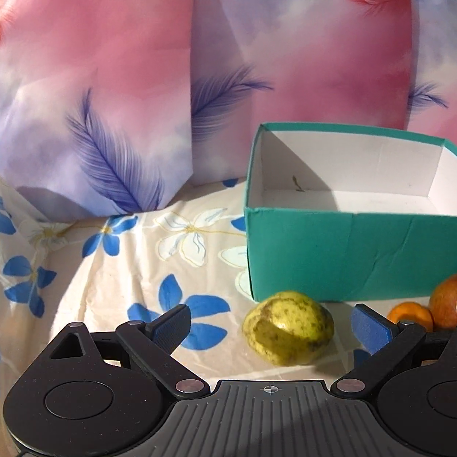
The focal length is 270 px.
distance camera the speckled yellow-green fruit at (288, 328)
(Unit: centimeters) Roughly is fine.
around 18 cm
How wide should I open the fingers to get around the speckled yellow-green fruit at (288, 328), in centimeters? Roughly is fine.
around 6 cm
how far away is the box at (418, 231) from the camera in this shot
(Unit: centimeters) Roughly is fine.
around 19 cm
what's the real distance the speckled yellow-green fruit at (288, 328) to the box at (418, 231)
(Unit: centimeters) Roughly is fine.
around 12 cm
